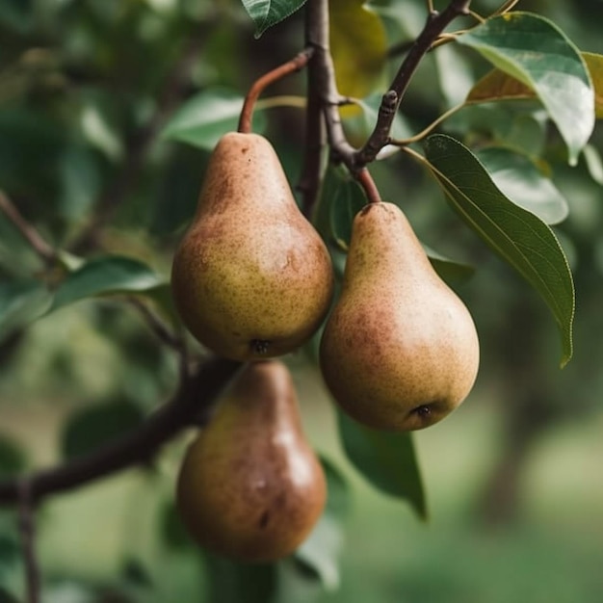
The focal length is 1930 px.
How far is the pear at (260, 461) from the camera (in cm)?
89.5
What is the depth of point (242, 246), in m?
0.756
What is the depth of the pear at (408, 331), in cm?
74.9
